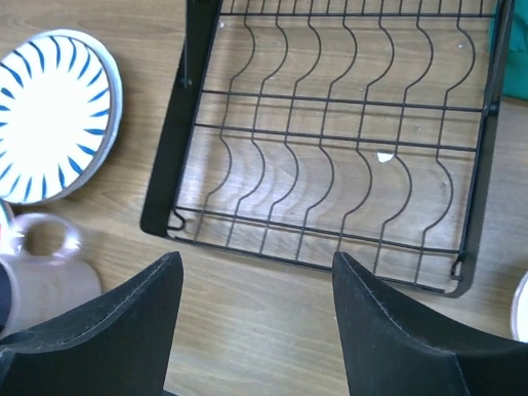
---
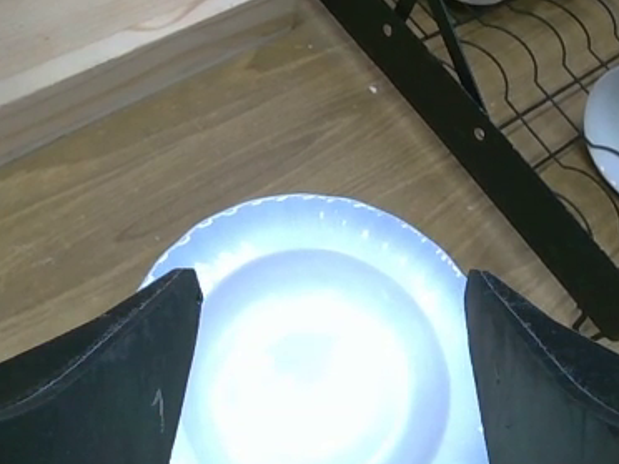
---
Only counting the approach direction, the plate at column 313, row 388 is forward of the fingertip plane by 2.6 inches.
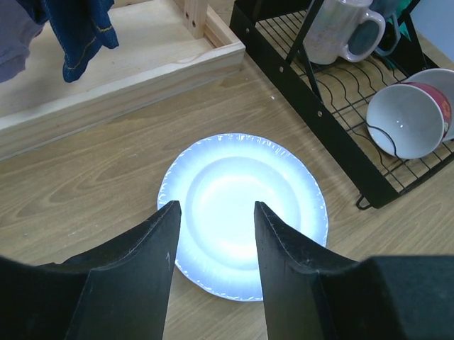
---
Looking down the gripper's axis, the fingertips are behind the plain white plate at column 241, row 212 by 4.1 inches.
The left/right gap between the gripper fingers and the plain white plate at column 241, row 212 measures 0.9 inches to the right.
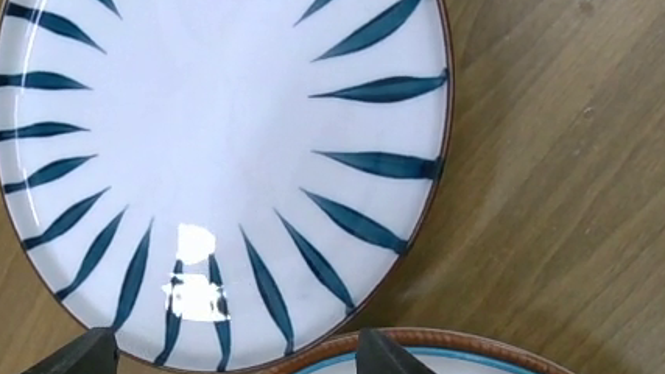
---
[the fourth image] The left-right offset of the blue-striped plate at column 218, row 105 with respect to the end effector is 0.4 inches to the left.
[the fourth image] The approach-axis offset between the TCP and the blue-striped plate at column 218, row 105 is 4.7 inches.
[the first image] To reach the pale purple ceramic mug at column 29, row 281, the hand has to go left.
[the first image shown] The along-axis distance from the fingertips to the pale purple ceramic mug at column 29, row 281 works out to 4.2 inches.
